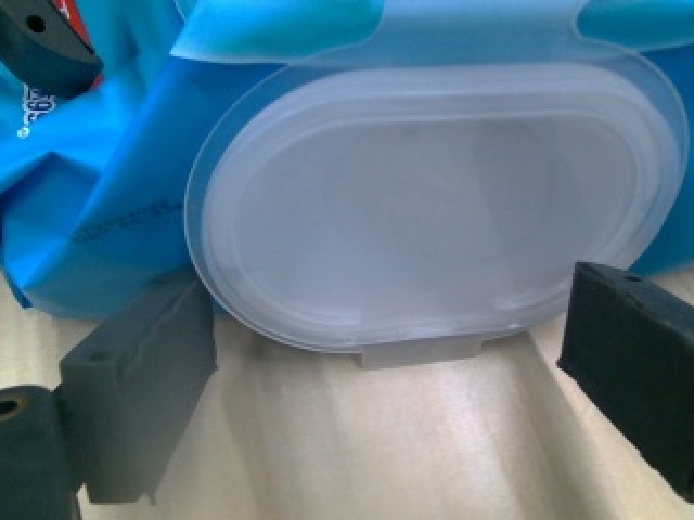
Question: pixel (491, 282) further than 11 centimeters from cam
(Y/N)
Answer: N

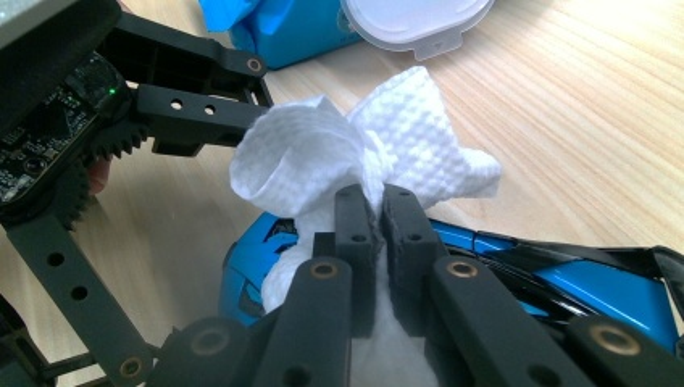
Question: pixel (625, 116) further than 40 centimeters from cam
(Y/N)
Answer: N

